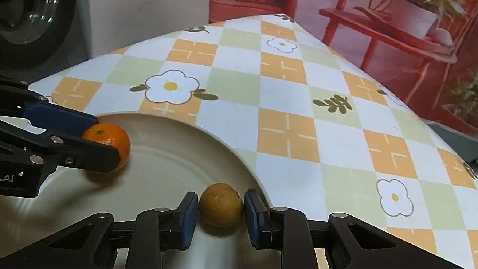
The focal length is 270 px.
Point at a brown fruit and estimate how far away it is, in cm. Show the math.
Pixel: (221, 204)
Endpoints: (221, 182), (221, 229)
Span in pixels = 229 - 182 = 47 px
Actual span ≈ 2.6 cm
Distance = focal length × actual span / span in pixels = 270 × 2.6 / 47 = 14.9 cm
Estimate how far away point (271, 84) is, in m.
0.289
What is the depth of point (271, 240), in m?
0.098
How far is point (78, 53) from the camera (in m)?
1.056
